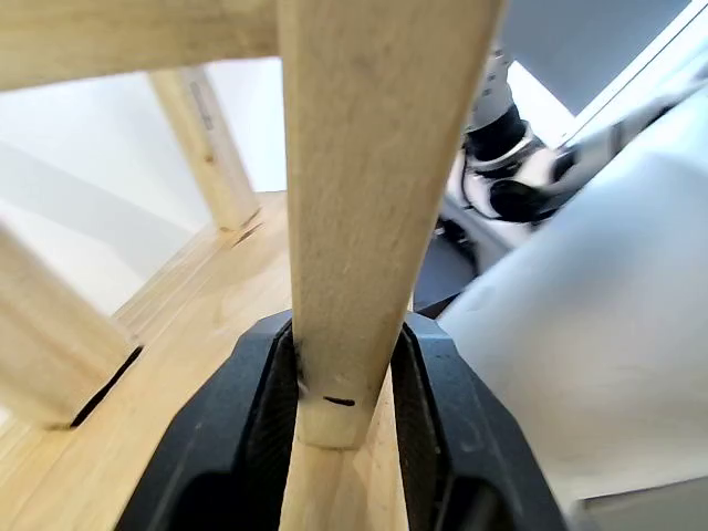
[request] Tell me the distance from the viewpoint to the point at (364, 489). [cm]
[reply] About 11.0 cm.
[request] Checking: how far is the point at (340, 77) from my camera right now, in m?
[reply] Somewhere near 0.047 m.
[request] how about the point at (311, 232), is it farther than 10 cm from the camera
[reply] no
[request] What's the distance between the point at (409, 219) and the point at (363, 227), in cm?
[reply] About 0.8 cm apart.
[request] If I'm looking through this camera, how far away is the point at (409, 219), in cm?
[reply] Approximately 5.8 cm.
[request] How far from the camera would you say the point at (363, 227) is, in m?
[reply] Around 0.059 m.
